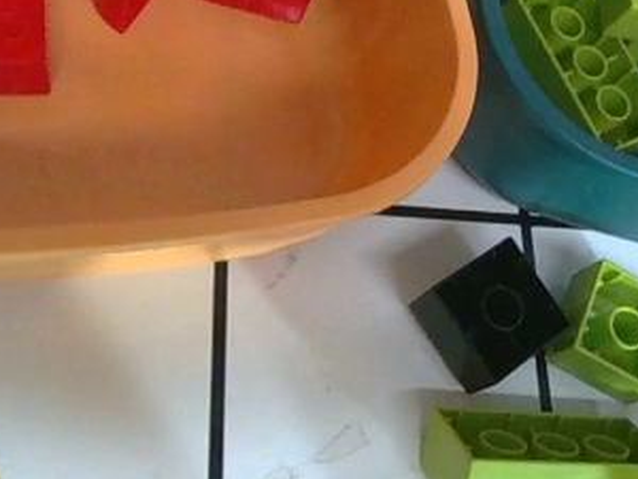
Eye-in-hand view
- If you measured from the camera, would the long green brick near [551, 467] or the surface at [339, 45] be closer?
- the long green brick near [551, 467]
- Camera distance of the black brick near [485, 311]? I need it in centimeters. Roughly is fine.
- roughly 24 cm
- Tell me the distance between the camera and the surface at [311, 86]. I need it in centimeters. Roughly is fine.
- roughly 27 cm
